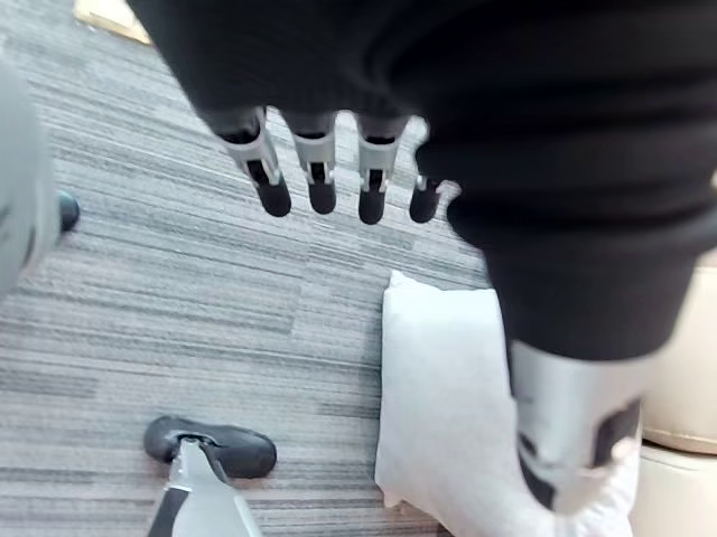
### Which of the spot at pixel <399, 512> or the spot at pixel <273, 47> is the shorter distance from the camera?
spot at pixel <273, 47>

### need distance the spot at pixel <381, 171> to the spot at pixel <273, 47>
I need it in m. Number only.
0.120

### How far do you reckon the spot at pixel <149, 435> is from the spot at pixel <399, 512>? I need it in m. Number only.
0.432

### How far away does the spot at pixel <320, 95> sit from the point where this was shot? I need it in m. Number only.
0.066

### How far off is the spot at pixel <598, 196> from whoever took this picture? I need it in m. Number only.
0.045

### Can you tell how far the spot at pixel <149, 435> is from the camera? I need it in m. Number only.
0.477

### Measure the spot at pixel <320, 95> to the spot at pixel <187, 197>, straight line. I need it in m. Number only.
0.538

